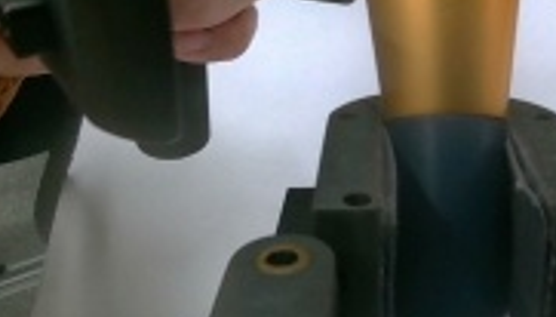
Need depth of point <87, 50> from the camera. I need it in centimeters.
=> 8.2 cm.
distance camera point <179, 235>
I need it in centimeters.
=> 30.0 cm.
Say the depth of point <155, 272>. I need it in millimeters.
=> 285 mm.
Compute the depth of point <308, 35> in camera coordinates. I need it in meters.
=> 0.436 m.
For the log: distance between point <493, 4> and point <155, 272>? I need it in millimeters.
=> 232 mm.
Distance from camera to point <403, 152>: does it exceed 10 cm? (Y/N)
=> N.
